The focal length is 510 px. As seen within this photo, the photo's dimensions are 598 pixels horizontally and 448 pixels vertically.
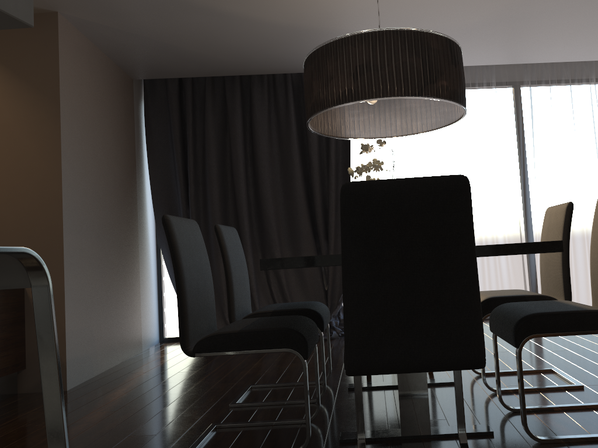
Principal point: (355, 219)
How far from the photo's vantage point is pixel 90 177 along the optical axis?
3.79 metres

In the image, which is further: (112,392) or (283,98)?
(283,98)

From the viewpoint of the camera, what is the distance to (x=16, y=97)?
3.42 m

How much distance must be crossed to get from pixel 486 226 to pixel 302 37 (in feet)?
8.79

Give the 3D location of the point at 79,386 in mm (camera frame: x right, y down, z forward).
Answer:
(-1819, 1103, 3378)

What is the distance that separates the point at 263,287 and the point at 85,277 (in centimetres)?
170

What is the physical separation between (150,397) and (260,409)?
0.80 metres

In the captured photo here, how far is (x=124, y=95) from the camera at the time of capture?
14.9 feet

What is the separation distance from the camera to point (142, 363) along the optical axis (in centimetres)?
404

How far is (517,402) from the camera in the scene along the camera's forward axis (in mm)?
2456

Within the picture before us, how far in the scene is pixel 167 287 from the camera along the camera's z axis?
5.18 m

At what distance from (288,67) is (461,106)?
2.72 m

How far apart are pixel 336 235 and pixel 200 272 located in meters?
2.92

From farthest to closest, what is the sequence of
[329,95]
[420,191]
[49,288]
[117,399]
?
[117,399] > [329,95] > [420,191] > [49,288]

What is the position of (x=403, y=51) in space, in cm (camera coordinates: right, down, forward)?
(21, -72, 221)

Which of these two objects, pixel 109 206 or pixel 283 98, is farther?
pixel 283 98

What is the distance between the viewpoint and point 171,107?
499 centimetres

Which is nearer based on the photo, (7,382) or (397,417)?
(397,417)

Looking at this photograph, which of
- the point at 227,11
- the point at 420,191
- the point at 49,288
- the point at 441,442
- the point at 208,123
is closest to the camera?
the point at 49,288

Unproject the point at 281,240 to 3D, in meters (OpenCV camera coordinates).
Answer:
(-0.72, 0.21, 5.04)

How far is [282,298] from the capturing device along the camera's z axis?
4.95 metres

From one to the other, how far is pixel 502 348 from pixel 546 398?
1271 mm

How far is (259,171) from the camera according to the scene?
16.4 ft
